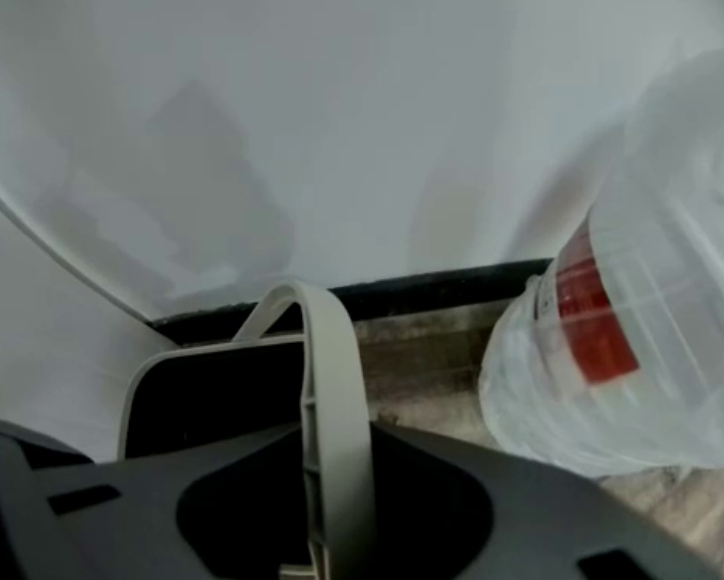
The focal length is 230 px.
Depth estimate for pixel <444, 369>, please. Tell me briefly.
Somewhere near 35.2 centimeters.
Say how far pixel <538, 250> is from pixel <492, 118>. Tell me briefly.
Just about 22.7 centimeters.
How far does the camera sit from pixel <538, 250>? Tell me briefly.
Roughly 31.0 centimeters.
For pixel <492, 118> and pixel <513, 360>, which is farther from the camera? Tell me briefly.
My answer is pixel <513, 360>.
